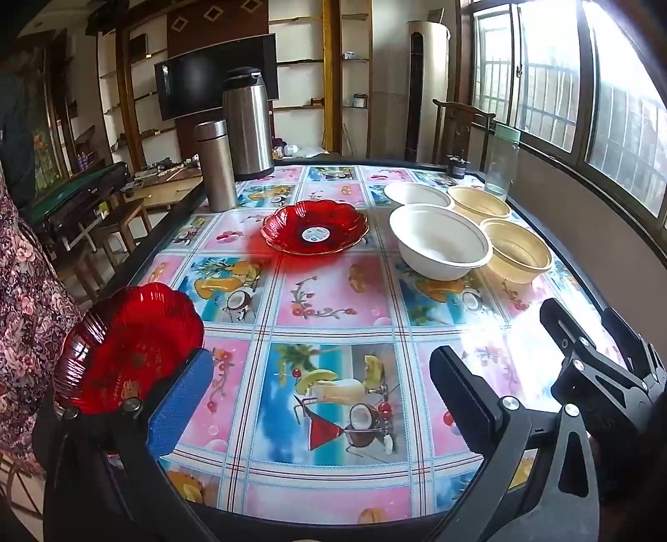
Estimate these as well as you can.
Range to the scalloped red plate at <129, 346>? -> Maybe 23cm.
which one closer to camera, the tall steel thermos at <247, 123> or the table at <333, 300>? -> I'd say the table.
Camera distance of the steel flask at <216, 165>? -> It's 43cm away.
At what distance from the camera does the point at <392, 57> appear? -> Around 157cm.
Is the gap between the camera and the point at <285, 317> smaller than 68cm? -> yes
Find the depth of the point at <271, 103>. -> The depth is 199cm.
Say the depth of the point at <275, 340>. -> It's roughly 26cm from the lens.
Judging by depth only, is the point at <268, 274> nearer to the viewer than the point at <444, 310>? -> no
